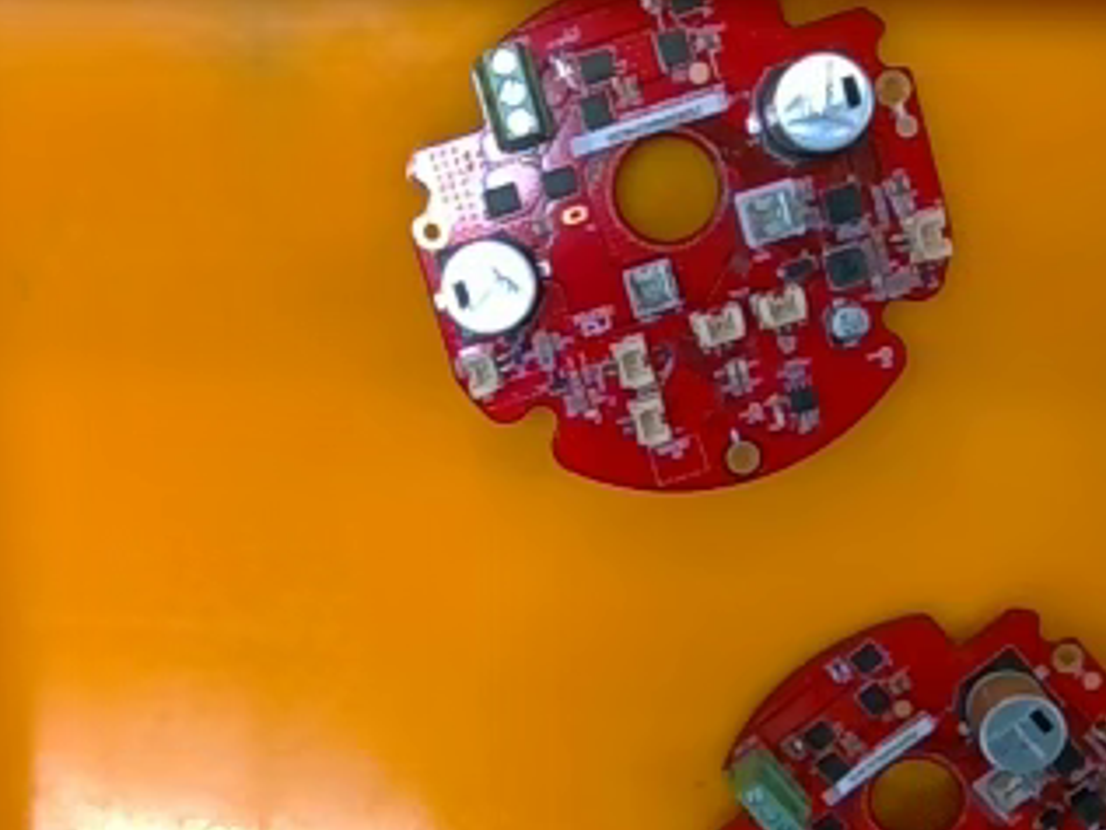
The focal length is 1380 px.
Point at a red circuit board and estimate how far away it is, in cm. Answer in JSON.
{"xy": [778, 320], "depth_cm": 24.1}
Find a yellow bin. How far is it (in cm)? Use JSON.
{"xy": [96, 551], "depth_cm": 27.9}
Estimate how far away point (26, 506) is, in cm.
27.6
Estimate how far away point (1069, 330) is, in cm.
25.6
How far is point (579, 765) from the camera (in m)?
0.292
